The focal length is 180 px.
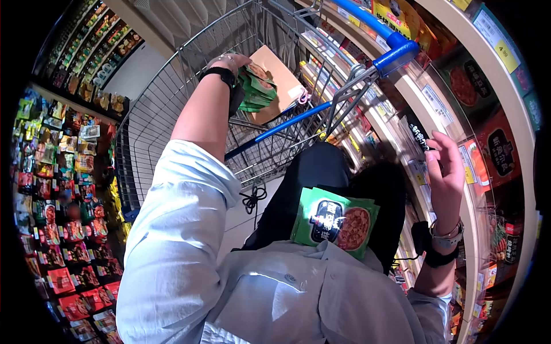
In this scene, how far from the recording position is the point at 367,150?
0.61 m

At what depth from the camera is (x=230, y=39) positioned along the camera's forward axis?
1.621 feet

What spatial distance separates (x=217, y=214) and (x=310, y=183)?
26.0cm

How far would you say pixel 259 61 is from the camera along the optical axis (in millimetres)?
488

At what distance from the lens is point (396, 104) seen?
0.41 metres

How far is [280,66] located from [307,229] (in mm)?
438

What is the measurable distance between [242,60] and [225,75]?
0.345 ft

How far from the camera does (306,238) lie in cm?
34.1

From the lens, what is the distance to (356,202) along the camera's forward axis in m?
0.33

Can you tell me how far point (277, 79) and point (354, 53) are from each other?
0.832 feet

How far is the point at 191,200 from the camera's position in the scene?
0.15 m

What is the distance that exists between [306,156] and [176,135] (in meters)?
0.32

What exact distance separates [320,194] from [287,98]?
0.880 ft

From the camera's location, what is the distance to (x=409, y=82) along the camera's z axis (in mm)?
237

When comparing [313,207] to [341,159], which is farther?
[341,159]

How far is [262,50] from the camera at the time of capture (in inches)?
18.74

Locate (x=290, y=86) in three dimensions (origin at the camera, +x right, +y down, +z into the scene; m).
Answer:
(0.032, -0.226, 0.436)

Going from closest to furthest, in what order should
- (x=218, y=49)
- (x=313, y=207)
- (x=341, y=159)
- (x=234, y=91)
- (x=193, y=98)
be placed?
(x=193, y=98)
(x=234, y=91)
(x=313, y=207)
(x=341, y=159)
(x=218, y=49)

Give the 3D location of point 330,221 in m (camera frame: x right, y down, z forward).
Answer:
(0.103, 0.102, 0.333)

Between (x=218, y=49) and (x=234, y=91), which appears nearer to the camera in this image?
(x=234, y=91)

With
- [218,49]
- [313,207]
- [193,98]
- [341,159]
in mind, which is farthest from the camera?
[218,49]

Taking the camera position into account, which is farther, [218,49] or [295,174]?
[218,49]

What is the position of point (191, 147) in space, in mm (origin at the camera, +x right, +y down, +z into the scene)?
(-95, -25, 173)
